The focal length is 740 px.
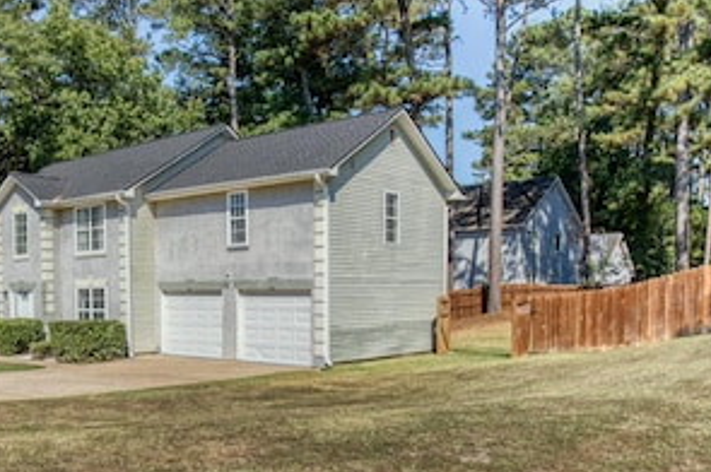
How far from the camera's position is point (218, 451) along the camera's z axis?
6905 millimetres

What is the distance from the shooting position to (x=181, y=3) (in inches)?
1492

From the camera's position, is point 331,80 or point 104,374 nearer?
point 104,374

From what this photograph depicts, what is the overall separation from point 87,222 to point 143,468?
1889cm

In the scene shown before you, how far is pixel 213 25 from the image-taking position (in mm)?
38173

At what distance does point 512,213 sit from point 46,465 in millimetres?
30689

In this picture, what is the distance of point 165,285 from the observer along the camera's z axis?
22335 millimetres

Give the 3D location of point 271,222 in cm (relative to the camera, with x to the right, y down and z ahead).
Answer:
(-237, -35, 2022)

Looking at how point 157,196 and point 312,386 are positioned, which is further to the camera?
point 157,196

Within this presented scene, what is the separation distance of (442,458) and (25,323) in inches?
776

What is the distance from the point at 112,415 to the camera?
380 inches

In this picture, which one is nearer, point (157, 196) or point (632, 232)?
point (157, 196)

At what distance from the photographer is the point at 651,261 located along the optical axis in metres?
41.8

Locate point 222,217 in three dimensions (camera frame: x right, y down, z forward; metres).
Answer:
(-3.88, -0.53, 21.19)

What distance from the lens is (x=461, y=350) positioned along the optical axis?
2233 centimetres

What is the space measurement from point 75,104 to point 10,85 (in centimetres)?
283

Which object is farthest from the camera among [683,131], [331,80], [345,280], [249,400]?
[331,80]

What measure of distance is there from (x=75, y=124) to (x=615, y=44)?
2244 centimetres

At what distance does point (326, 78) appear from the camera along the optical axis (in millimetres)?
36256

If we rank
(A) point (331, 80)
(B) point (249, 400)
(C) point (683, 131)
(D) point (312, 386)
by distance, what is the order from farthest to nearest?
(A) point (331, 80) → (C) point (683, 131) → (D) point (312, 386) → (B) point (249, 400)

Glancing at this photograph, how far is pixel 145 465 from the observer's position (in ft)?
20.8

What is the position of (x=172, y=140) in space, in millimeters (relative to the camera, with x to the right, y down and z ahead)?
(-6494, -3352, 25754)

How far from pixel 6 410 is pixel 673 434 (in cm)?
858
